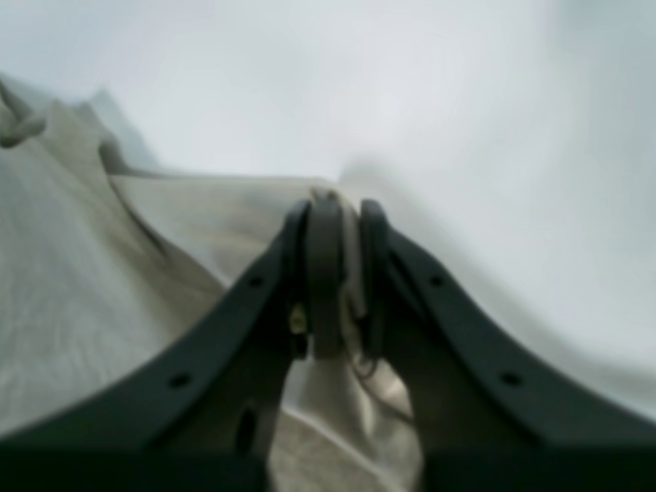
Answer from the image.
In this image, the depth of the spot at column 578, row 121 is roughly 3.8 inches.
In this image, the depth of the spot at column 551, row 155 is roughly 3.9 inches.
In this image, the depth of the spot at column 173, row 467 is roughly 1.5 inches.
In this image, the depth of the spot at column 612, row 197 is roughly 3.7 inches.
